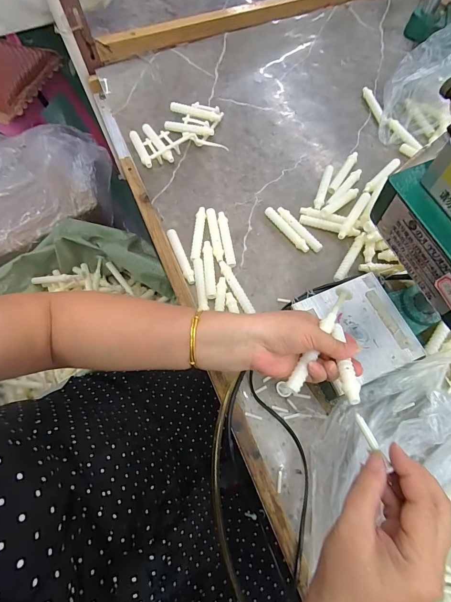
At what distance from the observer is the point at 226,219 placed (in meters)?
0.492

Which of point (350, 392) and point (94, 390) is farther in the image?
point (94, 390)

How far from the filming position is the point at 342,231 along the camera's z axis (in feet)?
1.491

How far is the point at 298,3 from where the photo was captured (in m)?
0.650

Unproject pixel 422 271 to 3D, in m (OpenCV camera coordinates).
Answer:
(0.115, -0.017, 0.177)

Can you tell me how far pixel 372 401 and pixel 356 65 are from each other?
0.674 meters

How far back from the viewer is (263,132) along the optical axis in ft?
1.894

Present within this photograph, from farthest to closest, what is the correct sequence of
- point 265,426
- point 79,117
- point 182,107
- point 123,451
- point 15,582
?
1. point 79,117
2. point 182,107
3. point 265,426
4. point 123,451
5. point 15,582

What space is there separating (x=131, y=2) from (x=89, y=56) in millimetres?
202

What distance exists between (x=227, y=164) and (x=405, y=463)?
0.503 meters

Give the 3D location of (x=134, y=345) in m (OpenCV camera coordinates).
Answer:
(-0.086, 0.042, 0.306)

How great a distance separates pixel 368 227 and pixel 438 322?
0.523ft

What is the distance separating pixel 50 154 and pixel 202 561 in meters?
0.860

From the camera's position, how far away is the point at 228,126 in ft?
1.936

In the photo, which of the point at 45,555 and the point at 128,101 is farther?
the point at 128,101

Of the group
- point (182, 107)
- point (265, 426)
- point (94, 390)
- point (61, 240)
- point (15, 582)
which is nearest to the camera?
point (15, 582)

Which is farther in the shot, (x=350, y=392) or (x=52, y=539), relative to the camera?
(x=350, y=392)

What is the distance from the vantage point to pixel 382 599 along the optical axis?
186 millimetres

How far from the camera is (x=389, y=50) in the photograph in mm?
649

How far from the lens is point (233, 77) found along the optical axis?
637 millimetres

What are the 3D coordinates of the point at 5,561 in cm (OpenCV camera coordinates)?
(-10.5, 12.5, 15.7)

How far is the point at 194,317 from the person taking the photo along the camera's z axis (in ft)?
0.997

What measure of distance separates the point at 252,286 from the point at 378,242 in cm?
20.1
